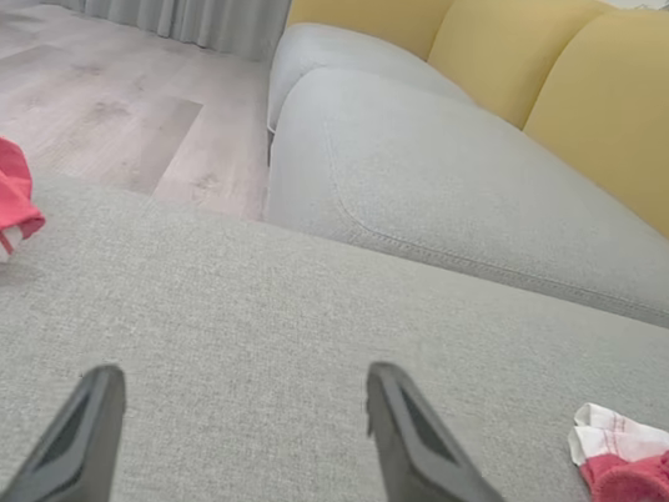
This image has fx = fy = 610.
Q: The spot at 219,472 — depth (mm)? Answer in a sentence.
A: From the viewpoint of this photo, the spot at 219,472 is 218 millimetres away.
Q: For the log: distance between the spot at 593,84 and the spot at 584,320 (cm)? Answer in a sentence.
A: The distance separating the spot at 593,84 and the spot at 584,320 is roughly 113.3 centimetres.
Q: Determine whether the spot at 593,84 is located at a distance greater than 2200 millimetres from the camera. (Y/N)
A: N
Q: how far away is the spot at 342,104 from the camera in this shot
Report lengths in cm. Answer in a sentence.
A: Measured from the camera, the spot at 342,104 is 116.2 centimetres away.
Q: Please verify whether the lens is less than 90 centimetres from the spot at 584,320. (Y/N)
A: Y
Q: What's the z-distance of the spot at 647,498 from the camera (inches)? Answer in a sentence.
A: From where the picture was taken, the spot at 647,498 is about 9.6 inches away.
